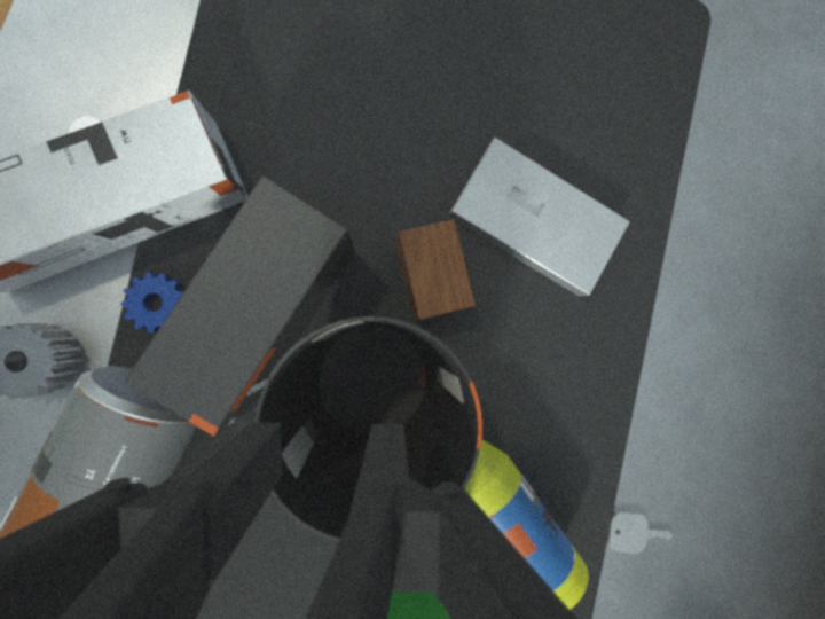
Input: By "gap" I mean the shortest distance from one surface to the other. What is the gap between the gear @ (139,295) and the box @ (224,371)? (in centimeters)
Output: 2.0
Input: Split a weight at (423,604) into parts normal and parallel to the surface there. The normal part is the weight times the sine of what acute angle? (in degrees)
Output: 24
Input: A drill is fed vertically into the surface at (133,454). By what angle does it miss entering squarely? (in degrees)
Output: 35
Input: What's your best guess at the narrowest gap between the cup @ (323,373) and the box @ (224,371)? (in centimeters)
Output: 1.6
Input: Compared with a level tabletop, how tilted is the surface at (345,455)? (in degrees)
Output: 88
